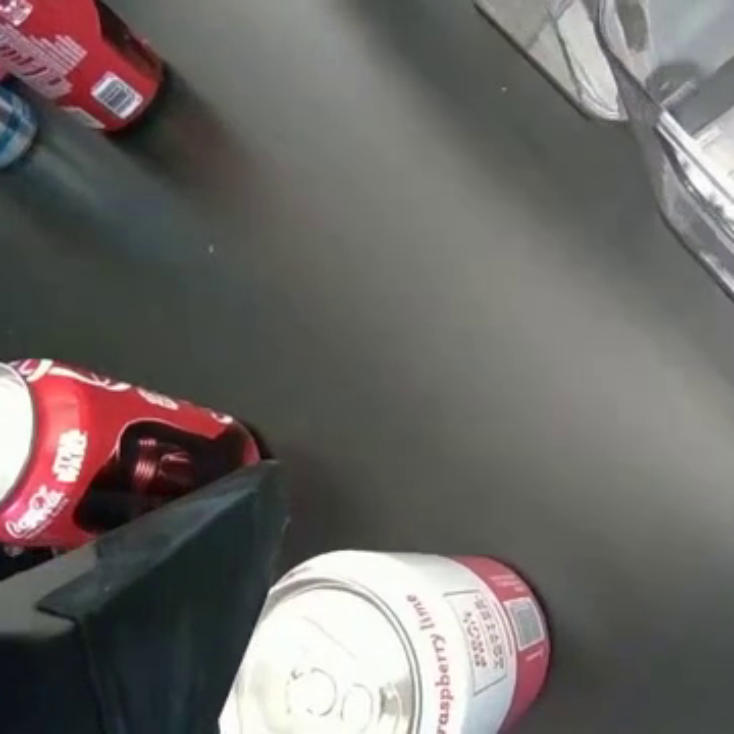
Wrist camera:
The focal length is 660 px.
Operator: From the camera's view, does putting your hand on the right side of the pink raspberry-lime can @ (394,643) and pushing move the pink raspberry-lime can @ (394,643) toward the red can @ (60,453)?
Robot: yes
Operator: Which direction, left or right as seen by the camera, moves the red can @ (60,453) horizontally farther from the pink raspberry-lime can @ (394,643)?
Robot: left
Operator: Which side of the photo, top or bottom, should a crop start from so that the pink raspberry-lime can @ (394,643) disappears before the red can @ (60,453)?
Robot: bottom
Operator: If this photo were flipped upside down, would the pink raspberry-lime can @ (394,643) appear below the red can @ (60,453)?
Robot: no
